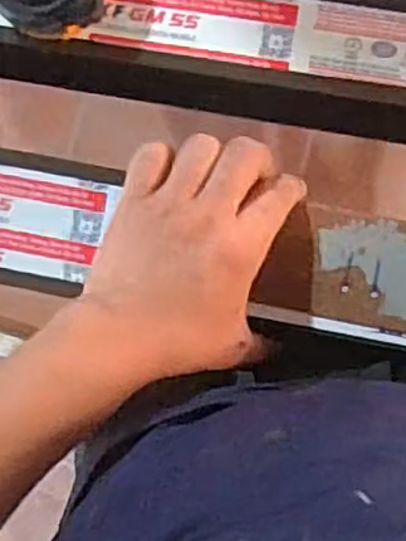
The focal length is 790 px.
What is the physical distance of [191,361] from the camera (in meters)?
0.47

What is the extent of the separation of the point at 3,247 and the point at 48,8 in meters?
0.15

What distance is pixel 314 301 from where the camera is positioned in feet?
1.66

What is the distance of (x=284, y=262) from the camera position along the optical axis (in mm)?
503

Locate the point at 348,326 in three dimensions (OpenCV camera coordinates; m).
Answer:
(0.094, 0.036, 0.507)

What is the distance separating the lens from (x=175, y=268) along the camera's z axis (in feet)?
1.46

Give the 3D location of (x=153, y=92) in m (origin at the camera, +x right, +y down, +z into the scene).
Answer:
(-0.034, -0.122, 0.549)

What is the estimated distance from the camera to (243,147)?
0.47 m

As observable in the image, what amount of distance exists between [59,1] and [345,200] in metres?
0.94

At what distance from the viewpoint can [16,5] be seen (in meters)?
0.48

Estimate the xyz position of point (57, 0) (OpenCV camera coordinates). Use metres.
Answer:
(-0.087, -0.160, 0.477)

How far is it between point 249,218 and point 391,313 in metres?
0.12

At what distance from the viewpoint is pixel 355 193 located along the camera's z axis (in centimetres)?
135.1

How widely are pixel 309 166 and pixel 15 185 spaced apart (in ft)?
2.95

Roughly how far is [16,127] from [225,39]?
1.05 metres

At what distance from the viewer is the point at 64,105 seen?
1470mm

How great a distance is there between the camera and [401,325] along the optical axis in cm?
50.2
